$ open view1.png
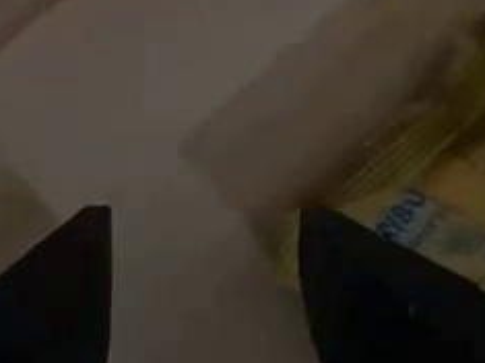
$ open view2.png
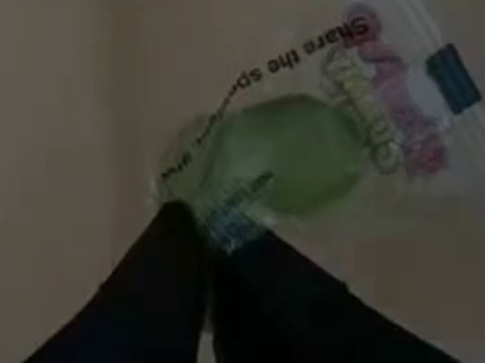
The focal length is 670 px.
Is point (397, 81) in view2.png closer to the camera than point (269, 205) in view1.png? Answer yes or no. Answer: no
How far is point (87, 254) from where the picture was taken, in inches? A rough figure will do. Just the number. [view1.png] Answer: 3
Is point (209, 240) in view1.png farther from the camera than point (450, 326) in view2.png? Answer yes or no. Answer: no
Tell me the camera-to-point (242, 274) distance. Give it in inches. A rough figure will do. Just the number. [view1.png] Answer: 6
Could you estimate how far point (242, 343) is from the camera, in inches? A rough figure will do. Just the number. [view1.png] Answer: 6
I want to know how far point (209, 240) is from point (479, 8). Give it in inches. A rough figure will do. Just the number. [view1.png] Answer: 3
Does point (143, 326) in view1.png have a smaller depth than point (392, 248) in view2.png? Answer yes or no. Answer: yes
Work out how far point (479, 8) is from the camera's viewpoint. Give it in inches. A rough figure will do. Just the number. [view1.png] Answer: 6
